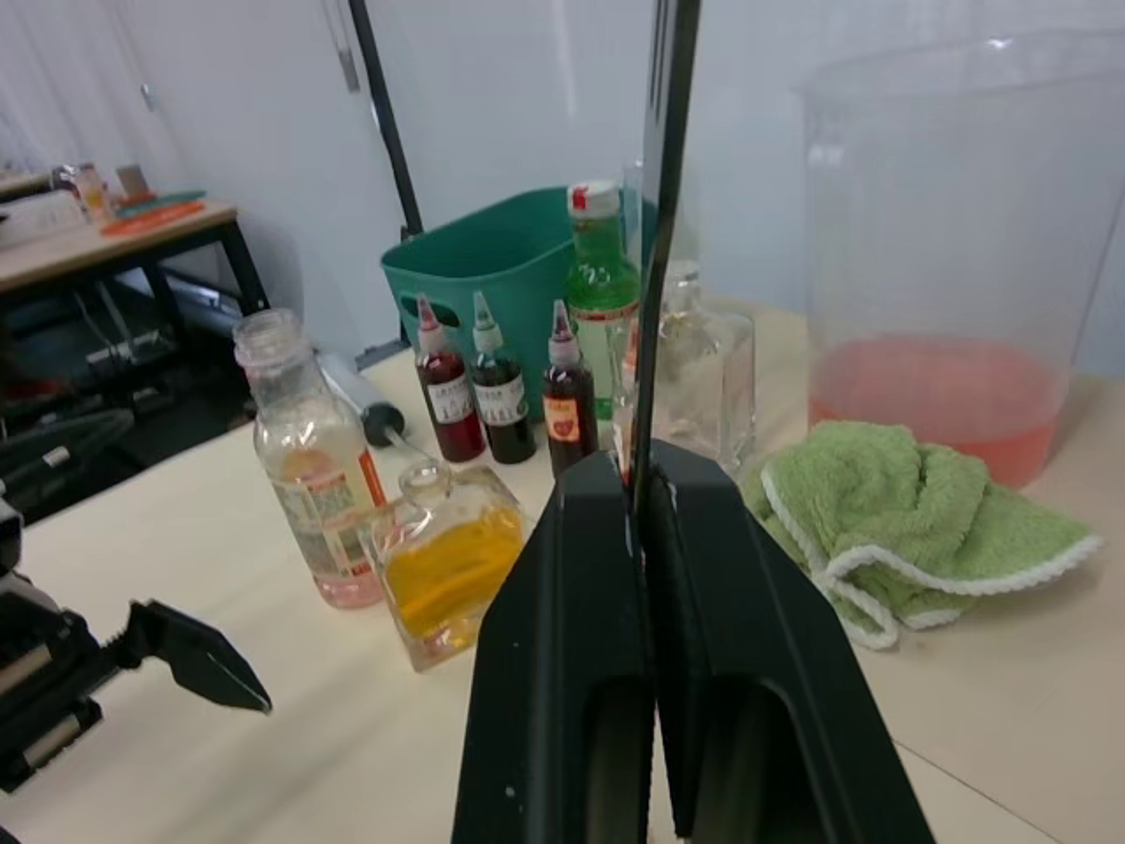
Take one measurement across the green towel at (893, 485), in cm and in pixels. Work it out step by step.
Real size ≈ 12.2 cm
Endpoints: (844, 423), (981, 595)
Size in the image = √((981 − 844)² + (595 − 423)²) = 220 px
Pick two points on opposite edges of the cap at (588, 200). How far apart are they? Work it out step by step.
Real size ≈ 3.8 cm
Endpoints: (567, 203), (618, 196)
Size in the image = √((618 − 567)² + (203 − 196)²) = 51 px
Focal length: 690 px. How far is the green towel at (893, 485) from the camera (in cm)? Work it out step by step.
Distance from the camera = focal length × real size / size in the image = 690 × 12.2 / 220 = 38.3 cm
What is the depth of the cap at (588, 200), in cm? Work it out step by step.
Distance from the camera = focal length × real size / size in the image = 690 × 3.8 / 51 = 51.4 cm
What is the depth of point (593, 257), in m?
0.537
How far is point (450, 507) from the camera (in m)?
0.386
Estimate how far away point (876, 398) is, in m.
0.444
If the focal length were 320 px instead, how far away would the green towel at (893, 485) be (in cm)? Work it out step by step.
Distance from the camera = focal length × real size / size in the image = 320 × 12.2 / 220 = 17.7 cm
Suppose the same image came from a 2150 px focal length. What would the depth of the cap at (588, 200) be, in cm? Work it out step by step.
Distance from the camera = focal length × real size / size in the image = 2150 × 3.8 / 51 = 160.2 cm
